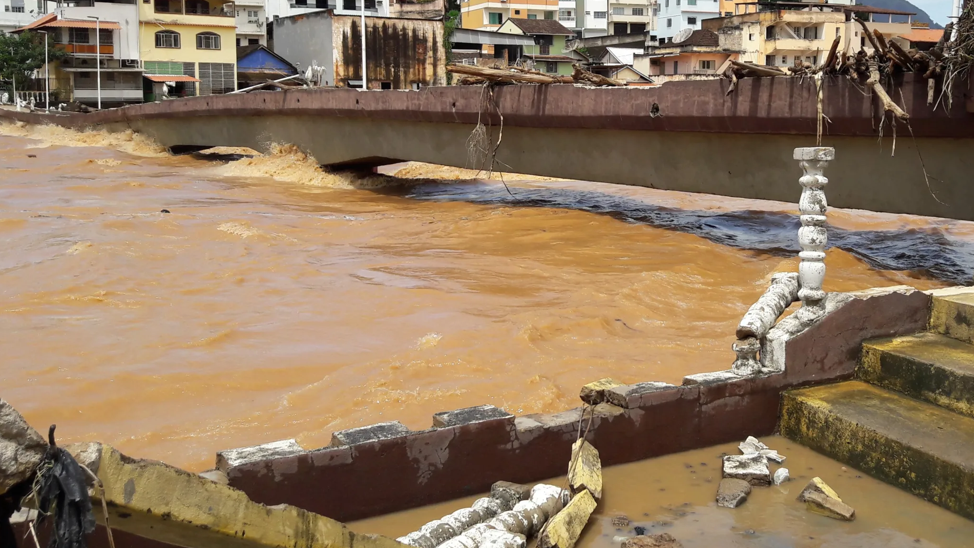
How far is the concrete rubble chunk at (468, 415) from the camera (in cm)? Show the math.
Opposite edges: (432, 425), (508, 412)
True span ≈ 35.7 cm
Span in the image = √((508 − 432)² + (425 − 412)²) = 77 px
Focal length ≈ 870 px
Depth = focal length × true span / span in the image = 870 × 35.7 / 77 = 403.4 cm
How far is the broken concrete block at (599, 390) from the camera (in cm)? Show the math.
Opposite edges: (580, 398), (622, 383)
True span ≈ 23.1 cm
Span in the image = √((622 − 580)² + (398 − 383)²) = 45 px
Depth = focal length × true span / span in the image = 870 × 23.1 / 45 = 446.6 cm
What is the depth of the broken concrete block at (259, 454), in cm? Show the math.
Opposite edges: (216, 463), (302, 447)
True span ≈ 35.4 cm
Span in the image = √((302 − 216)² + (463 − 447)²) = 87 px
Depth = focal length × true span / span in the image = 870 × 35.4 / 87 = 354.0 cm
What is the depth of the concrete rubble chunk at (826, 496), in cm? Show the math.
Opposite edges: (808, 482), (853, 520)
True span ≈ 25.2 cm
Span in the image = √((853 − 808)² + (520 − 482)²) = 59 px
Depth = focal length × true span / span in the image = 870 × 25.2 / 59 = 371.6 cm
